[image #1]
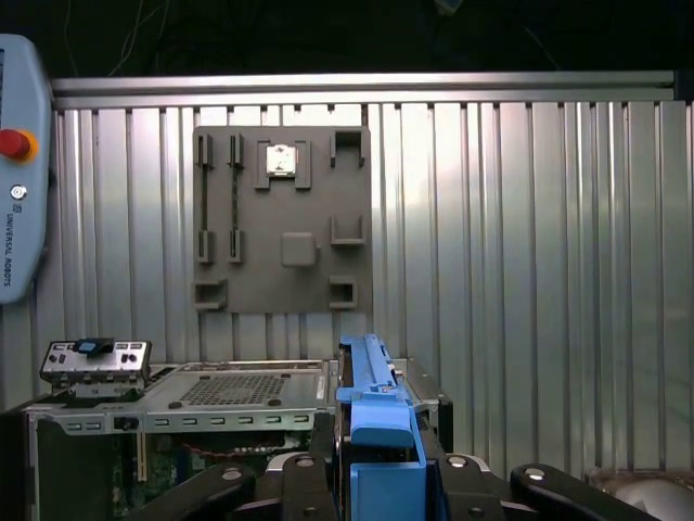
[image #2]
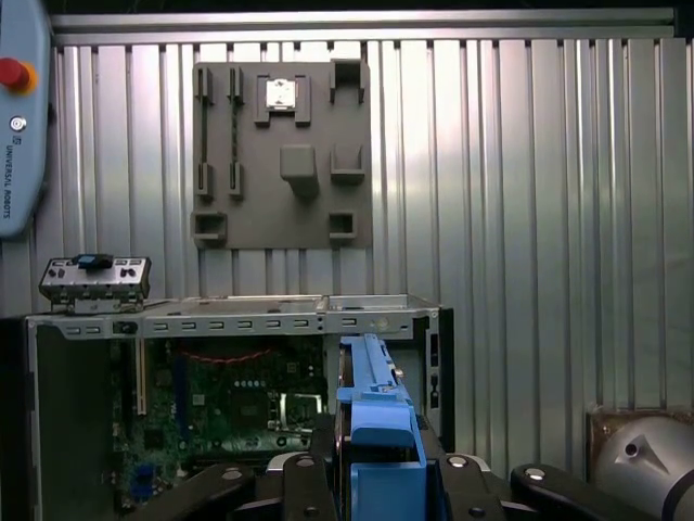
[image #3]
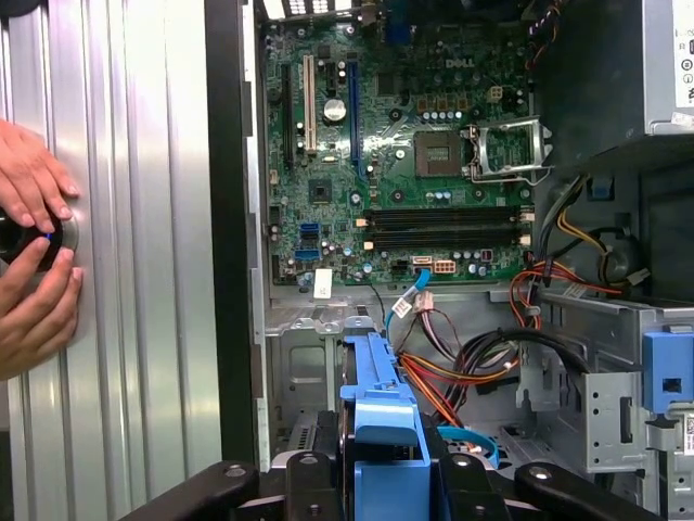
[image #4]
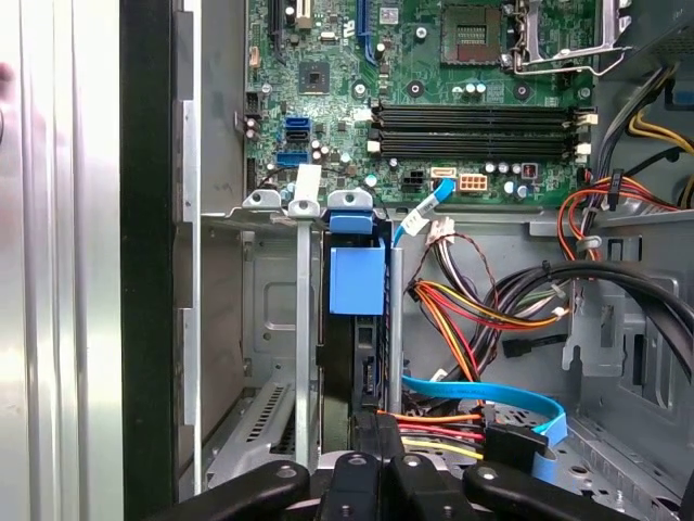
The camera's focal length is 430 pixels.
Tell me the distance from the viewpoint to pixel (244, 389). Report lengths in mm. 317
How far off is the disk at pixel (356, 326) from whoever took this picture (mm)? 175
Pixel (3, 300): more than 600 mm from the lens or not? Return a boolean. false
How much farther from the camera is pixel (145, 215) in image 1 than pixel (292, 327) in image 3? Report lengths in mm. 240
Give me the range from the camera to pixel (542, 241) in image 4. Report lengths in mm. 320
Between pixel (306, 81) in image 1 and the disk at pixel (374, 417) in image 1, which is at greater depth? pixel (306, 81) in image 1
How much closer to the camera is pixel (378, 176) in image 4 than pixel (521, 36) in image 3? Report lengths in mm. 82
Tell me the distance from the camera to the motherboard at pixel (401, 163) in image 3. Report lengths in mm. 395
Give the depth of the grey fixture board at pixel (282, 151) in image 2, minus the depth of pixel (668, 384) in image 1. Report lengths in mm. -159
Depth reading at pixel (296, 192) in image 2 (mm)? 489
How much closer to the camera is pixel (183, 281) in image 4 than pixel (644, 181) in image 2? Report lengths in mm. 356
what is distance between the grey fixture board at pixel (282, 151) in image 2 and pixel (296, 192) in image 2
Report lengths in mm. 127
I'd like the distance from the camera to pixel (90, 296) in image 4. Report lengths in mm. 334
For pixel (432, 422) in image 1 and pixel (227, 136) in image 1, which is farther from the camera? pixel (227, 136) in image 1
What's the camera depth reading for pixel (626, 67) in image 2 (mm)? 518
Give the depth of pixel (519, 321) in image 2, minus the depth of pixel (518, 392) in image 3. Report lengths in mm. 156
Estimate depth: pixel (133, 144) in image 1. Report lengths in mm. 502
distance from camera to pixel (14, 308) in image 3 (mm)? 372
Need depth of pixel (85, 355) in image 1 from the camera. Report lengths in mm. 376
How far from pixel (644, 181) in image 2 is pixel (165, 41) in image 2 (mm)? 601
